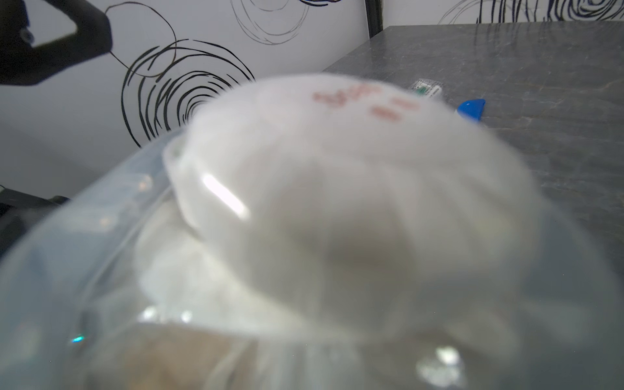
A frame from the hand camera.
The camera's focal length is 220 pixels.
the point at 530,20 camera depth - 397 mm
distance to the point at 395,47 minus distance to the point at 519,168 - 286 mm
the point at 403,35 range from camera - 528 mm
camera-to-point at 518,17 distance - 408 mm
depth at the point at 563,256 - 163 mm
the point at 563,256 distance from the point at 395,47 - 494 mm
est. distance the point at 519,168 to the point at 403,35 - 459 mm
